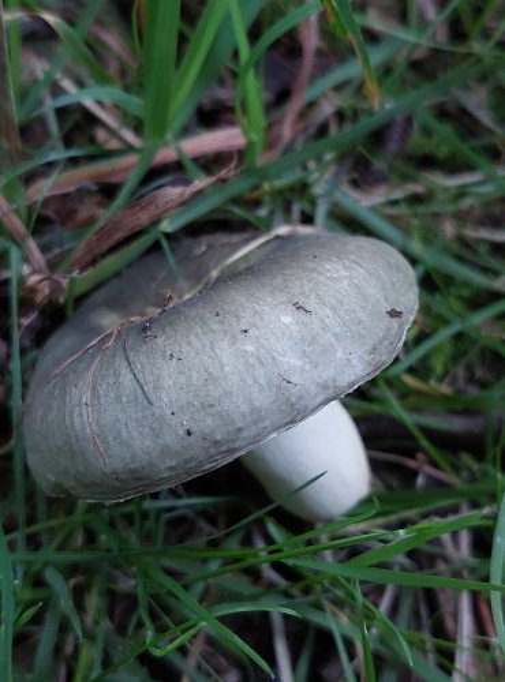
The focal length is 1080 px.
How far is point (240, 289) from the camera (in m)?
0.204
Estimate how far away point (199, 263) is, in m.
0.241
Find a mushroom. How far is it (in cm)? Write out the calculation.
Position in the image: (213, 362)
Edge pixels: (27, 443), (412, 274)
Size in pixels = √((412 − 27)² + (443 − 274)²) = 420 px
Physical size ≈ 7.9 cm
Depth = focal length × physical size / size in pixels = 1080 × 7.9 / 420 = 20.3 cm
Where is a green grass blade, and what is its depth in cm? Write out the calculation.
Position in the image: (63, 598)
Edge pixels: (48, 566), (81, 640)
Size in pixels = √((81 − 48)² + (640 − 566)²) = 81 px
Physical size ≈ 1.7 cm
Depth = focal length × physical size / size in pixels = 1080 × 1.7 / 81 = 22.7 cm
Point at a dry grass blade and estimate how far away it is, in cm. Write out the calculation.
Position in the image: (128, 161)
Edge pixels: (27, 191), (243, 137)
Size in pixels = √((243 − 27)² + (191 − 137)²) = 223 px
Physical size ≈ 5.3 cm
Depth = focal length × physical size / size in pixels = 1080 × 5.3 / 223 = 25.7 cm
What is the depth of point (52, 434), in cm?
21.0
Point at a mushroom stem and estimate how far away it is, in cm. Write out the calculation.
Position in the image: (313, 460)
Edge pixels: (260, 479), (365, 453)
Size in pixels = √((365 − 260)² + (479 − 453)²) = 108 px
Physical size ≈ 2.4 cm
Depth = focal length × physical size / size in pixels = 1080 × 2.4 / 108 = 24.0 cm
